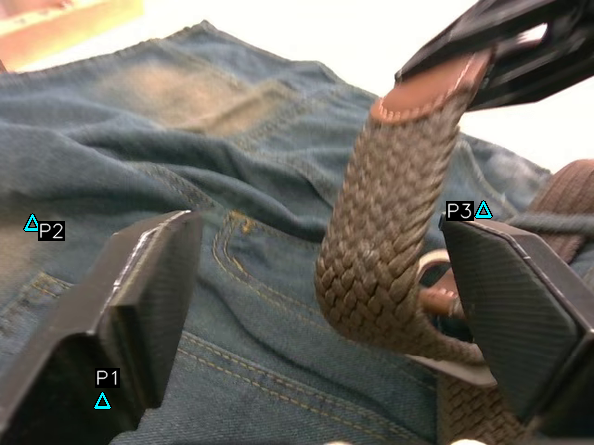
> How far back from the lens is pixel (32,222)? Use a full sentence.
The range from the camera to pixel (32,222) is 23.3 centimeters.
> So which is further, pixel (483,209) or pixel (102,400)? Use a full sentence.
Of pixel (483,209) and pixel (102,400), the more remote from the camera is pixel (483,209).
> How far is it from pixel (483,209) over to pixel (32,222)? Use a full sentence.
Pixel (483,209) and pixel (32,222) are 29.9 centimeters apart.
